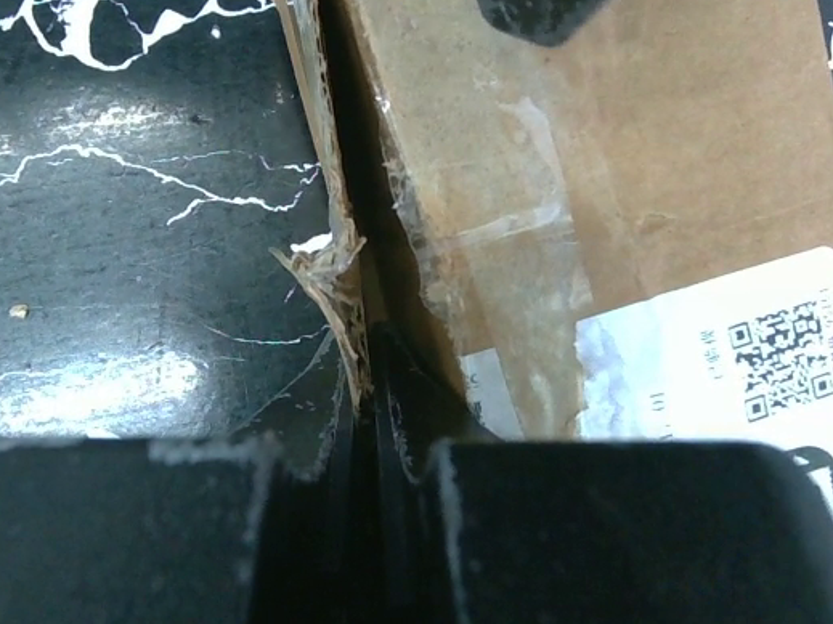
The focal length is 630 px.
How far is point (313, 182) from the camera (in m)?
0.165
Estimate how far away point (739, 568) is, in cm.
3.0
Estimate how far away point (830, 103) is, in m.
0.096
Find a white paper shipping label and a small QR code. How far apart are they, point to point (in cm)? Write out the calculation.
White paper shipping label: at (740, 356), depth ~ 9.6 cm
Small QR code: at (784, 364), depth ~ 9.7 cm
Gap in the image plane ~ 0.8 cm
Depth gap = 9.7 - 9.6 = 0.1 cm
Total distance = sqrt(gap in the image plane**2 + depth gap**2) = sqrt(0.8**2 + 0.1**2) = 0.8 cm
